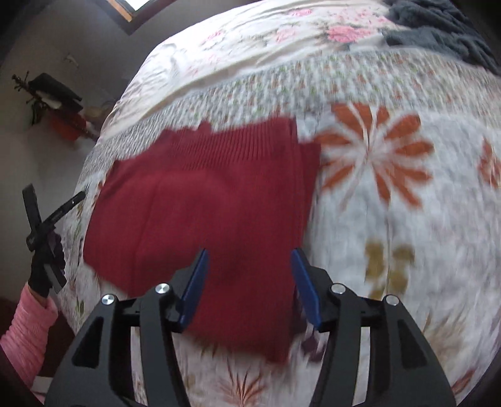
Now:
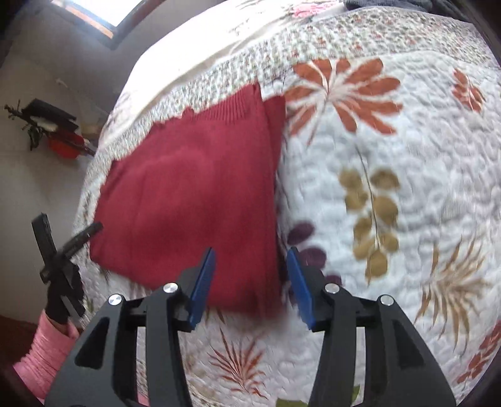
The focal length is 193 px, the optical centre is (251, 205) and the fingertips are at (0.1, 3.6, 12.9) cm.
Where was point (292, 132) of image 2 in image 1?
[325, 186]
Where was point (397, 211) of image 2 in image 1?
[407, 282]
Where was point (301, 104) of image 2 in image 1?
[338, 156]
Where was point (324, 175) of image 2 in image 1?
[352, 242]
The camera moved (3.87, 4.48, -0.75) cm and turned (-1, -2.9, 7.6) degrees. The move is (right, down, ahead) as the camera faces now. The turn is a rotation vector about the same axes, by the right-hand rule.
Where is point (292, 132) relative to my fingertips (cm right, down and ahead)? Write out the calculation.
Match in image 1: (325, 186)
Lens distortion: small
Corrected for the turn = (325, 186) rotated by (1, 2.9, -7.6) degrees = (333, 172)
Disparity in x = 333 - 292 = 41 px
Pixels from centre = 333 - 251 = 82 px
Depth = (focal length * move right - pixels from centre * move ahead) / disparity = (193 * 3.87 - 82 * (-0.75)) / 41 = (746.91 - (-61.5)) / 41 = 808.41 / 41 = 19.7 cm
Right of the camera: about 4.5 cm
Down from the camera: about -8.0 cm
From the fingertips = (right, down, depth) - fingertips = (4.5, -8.0, 19.7) - (0.1, 3.6, 12.9) = (4.4, -11.6, 6.8) cm
If I closed now, would that point be between the fingertips? no
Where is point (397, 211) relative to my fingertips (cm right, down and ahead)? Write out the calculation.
Match in image 1: (407, 282)
Lens distortion: too large to triangulate
Depth by eye: about 12.4 cm
Right of the camera: about 11.8 cm
Down from the camera: about 0.5 cm
From the fingertips = (right, down, depth) - fingertips = (11.8, 0.5, 12.4) - (0.1, 3.6, 12.9) = (11.7, -3.1, -0.5) cm
If I closed now, would that point be between the fingertips? no
